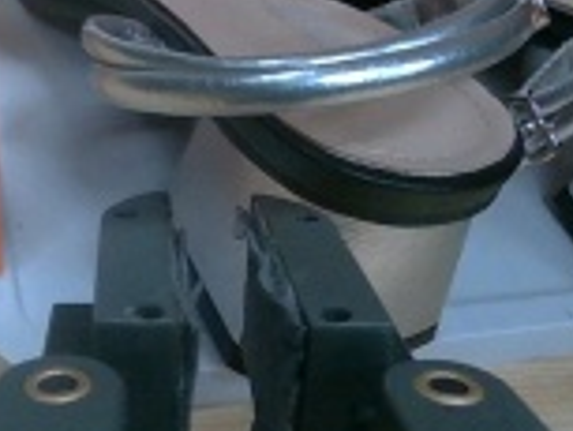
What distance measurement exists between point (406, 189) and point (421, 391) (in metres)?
0.051

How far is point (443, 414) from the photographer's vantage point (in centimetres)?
7.2

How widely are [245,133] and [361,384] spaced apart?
0.060 metres

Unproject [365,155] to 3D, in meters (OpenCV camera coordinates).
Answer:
(0.011, -0.008, 0.122)

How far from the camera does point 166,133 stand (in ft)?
0.703

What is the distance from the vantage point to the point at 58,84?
0.216 m

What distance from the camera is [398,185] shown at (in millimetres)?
121

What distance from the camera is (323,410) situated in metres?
0.081

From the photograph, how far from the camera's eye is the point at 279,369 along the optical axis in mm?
85

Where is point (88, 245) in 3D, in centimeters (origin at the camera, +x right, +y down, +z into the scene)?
(-4.5, 0.7, 17.8)

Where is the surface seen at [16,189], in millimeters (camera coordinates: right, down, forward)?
(-63, -6, 184)

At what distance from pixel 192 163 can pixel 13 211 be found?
0.154 ft

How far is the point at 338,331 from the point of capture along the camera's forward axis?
0.260ft

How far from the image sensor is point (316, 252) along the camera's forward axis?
95 millimetres

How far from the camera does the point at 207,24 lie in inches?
6.29

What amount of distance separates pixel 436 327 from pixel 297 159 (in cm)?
6.5

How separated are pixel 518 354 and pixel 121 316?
14.0 centimetres

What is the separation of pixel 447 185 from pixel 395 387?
0.055 meters
